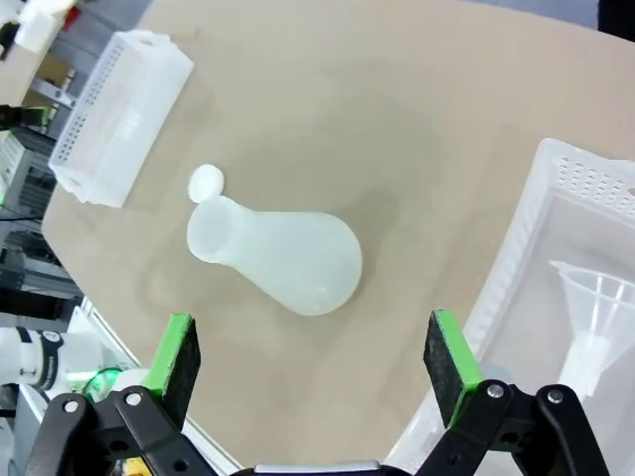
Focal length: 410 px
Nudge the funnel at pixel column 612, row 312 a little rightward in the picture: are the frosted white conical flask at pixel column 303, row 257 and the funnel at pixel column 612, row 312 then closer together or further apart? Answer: further apart
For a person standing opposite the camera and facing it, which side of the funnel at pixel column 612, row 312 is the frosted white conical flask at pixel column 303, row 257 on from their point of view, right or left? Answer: right
